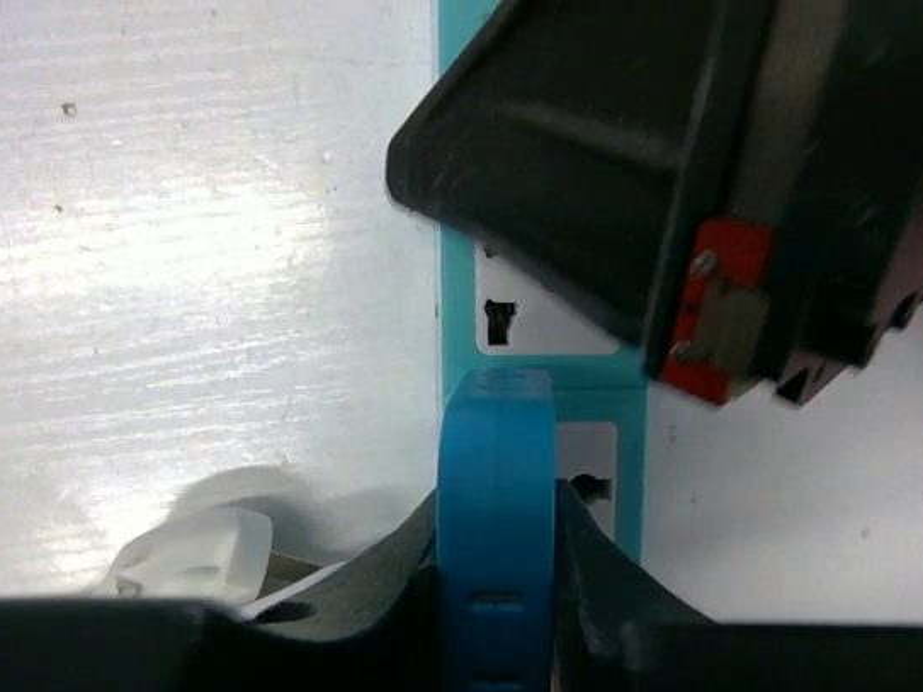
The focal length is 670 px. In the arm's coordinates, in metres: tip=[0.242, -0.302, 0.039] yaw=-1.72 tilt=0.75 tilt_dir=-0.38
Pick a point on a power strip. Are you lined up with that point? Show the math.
Power strip: at (500, 322)
Where the gripper would land, going straight down: (511, 491)
Gap right in the picture ≈ -0.003 m
Gap up in the picture ≈ 0.038 m
Picture right, in the arm's axes = (cos(yaw), sin(yaw)) = (cos(-1.72), sin(-1.72)) = (-0.149, -0.989)
Picture up, in the arm's axes = (-sin(yaw), cos(yaw)) = (0.989, -0.149)
Move = gap right × picture right + gap up × picture up = -0.003 × (-0.149, -0.989) + 0.038 × (0.989, -0.149) = (0.038, -0.003) m
New position = tip + move = (0.242, -0.302) + (0.038, -0.003) = (0.280, -0.305) m
Length of the move = √(0.038² + (-0.003)²) = 0.038 m
Lined up (within 0.02 m)? 0.038 ≥ 0.02, so no
